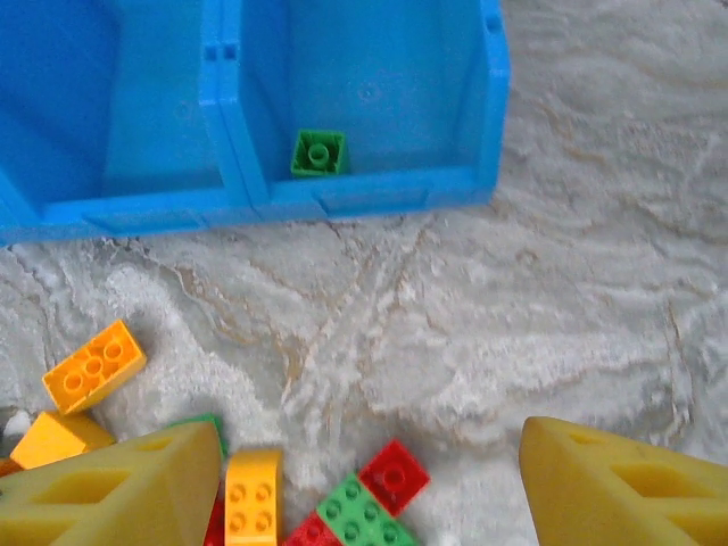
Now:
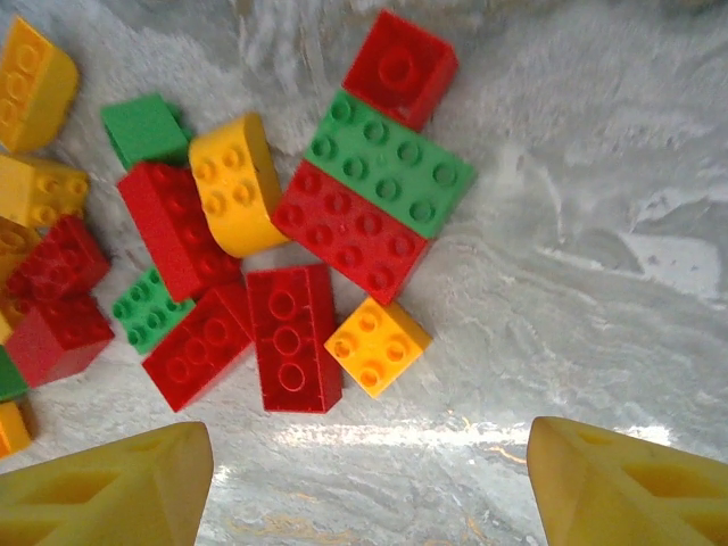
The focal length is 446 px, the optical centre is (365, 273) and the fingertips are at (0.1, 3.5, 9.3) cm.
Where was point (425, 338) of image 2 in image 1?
out of view
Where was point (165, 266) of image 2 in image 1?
out of view
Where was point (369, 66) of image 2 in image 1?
[377, 469]
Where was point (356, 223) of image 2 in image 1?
out of view
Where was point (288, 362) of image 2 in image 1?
out of view
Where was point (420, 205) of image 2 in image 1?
out of view
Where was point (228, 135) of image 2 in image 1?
[262, 471]
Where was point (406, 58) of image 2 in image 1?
[401, 473]
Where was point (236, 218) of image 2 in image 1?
[249, 539]
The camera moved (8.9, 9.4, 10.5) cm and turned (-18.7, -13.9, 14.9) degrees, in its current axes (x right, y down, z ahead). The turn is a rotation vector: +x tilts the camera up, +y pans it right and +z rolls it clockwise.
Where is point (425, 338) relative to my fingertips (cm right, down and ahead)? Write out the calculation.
Match in image 1: out of view, so can't triangulate
Depth by eye: about 18.9 cm
Right of the camera = (x - centre x) * depth / focal length = (425 - 365) * 18.9 / 446 = 2.5 cm
Down from the camera = (y - centre y) * depth / focal length = (338 - 273) * 18.9 / 446 = 2.8 cm
Offset = (right, down, depth) - fingertips = (2.5, 2.8, 18.9) - (0.1, 3.5, 9.3) = (2.4, -0.7, 9.6) cm
Between the fingers? no
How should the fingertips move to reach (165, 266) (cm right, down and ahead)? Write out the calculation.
Match in image 1: out of view, so can't triangulate
Depth by eye: about 20.1 cm
Right of the camera = (x - centre x) * depth / focal length = (165 - 365) * 20.1 / 446 = -9.0 cm
Down from the camera = (y - centre y) * depth / focal length = (266 - 273) * 20.1 / 446 = -0.3 cm
Offset = (right, down, depth) - fingertips = (-9.0, -0.3, 20.1) - (0.1, 3.5, 9.3) = (-9.1, -3.8, 10.8) cm
Between the fingers? no
